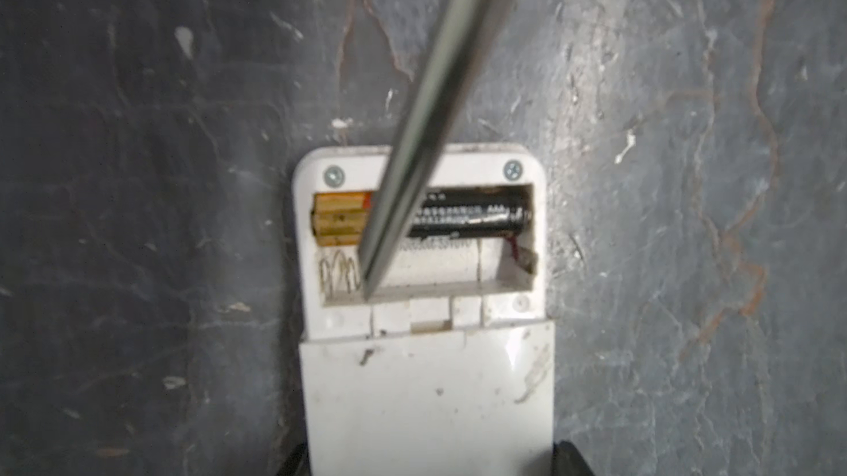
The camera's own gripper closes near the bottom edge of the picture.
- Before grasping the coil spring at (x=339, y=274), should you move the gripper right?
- No
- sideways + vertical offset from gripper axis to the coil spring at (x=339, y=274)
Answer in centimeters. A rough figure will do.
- You'd move 2 cm to the left and 5 cm up.
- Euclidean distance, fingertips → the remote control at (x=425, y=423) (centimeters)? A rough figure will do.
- Approximately 2 cm.
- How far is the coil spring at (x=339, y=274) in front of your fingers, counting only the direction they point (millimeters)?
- Roughly 7 mm ahead of the tips.
